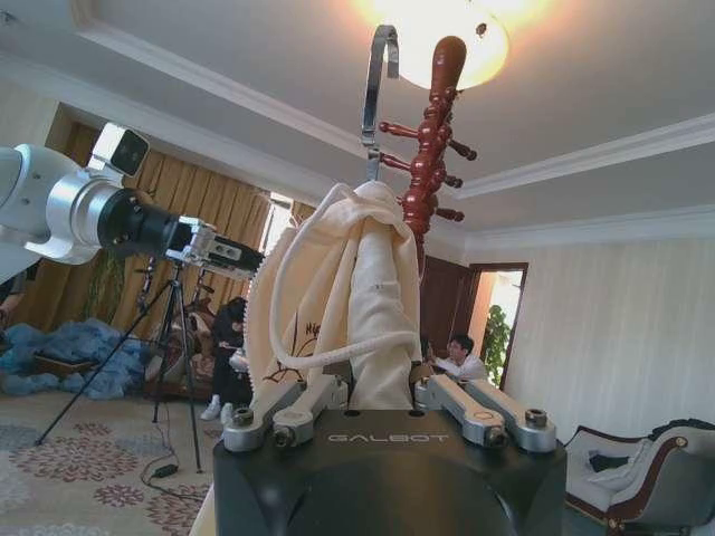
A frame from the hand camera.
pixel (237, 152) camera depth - 454 cm
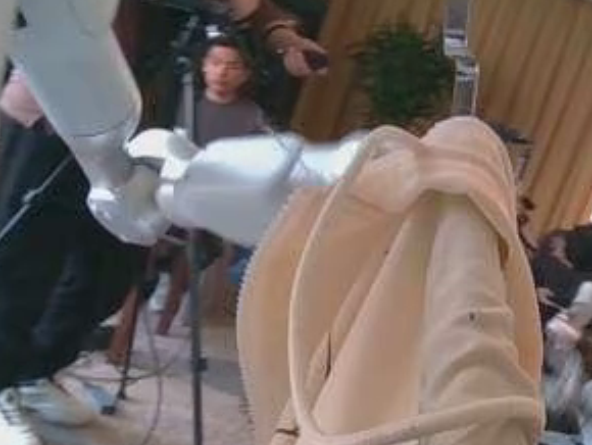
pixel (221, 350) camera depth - 340 cm
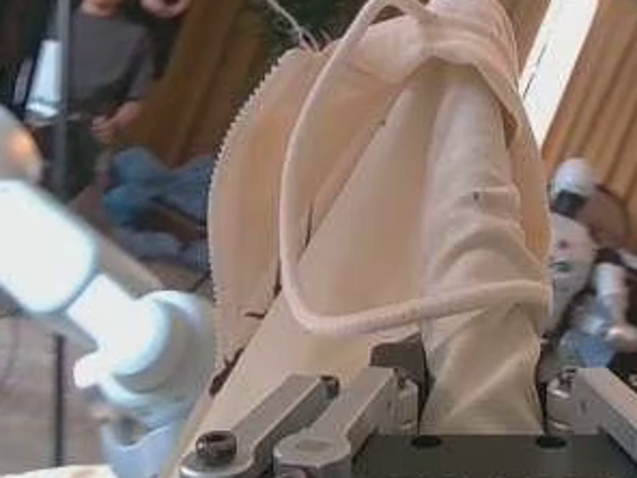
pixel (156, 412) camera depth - 59 cm
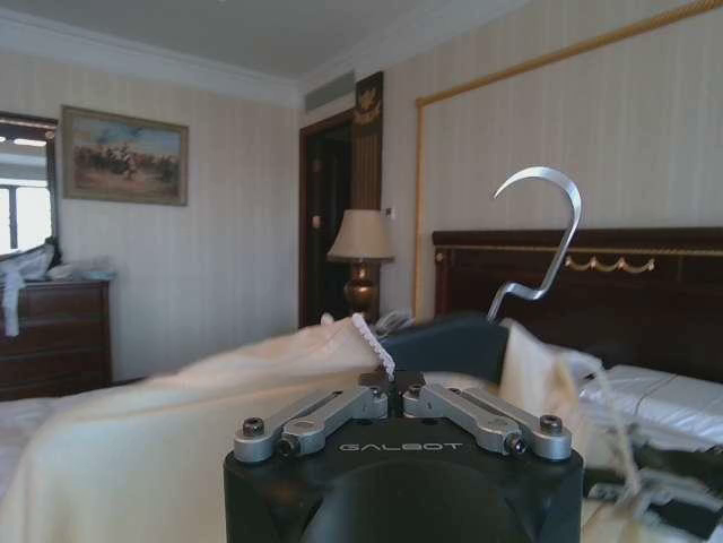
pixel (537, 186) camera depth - 213 cm
